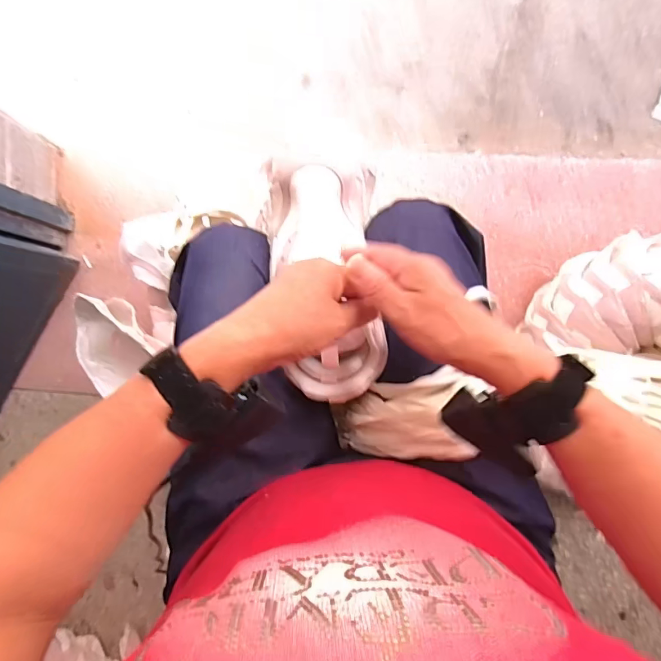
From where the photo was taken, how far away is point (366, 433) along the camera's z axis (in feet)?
1.409

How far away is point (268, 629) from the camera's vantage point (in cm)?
15.7

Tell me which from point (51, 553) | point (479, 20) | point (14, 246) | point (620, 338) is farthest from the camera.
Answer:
point (479, 20)

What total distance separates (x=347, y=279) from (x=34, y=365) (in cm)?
87.8

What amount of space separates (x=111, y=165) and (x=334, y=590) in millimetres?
937

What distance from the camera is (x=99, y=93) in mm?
917

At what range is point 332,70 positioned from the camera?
88.5cm

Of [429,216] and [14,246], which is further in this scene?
[14,246]

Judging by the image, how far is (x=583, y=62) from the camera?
857 millimetres

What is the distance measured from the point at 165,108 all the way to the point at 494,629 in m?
1.001

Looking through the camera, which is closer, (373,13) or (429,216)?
(429,216)

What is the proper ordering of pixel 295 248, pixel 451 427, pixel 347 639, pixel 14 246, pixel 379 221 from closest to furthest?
pixel 347 639
pixel 451 427
pixel 295 248
pixel 379 221
pixel 14 246

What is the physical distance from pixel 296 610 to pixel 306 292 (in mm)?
173

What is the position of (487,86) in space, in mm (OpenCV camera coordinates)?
(302, -469, 862)

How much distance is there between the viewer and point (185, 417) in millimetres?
257

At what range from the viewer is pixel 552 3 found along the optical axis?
0.869m

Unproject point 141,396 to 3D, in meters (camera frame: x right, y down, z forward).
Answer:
(-0.103, 0.036, 0.246)

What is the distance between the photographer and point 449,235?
426 millimetres

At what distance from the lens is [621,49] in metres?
0.852

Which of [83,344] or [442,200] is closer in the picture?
[83,344]

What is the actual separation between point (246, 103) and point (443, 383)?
74.6 cm

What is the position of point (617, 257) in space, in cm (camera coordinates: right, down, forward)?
(45.4, -11.5, 70.7)

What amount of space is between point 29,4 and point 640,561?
5.121 ft
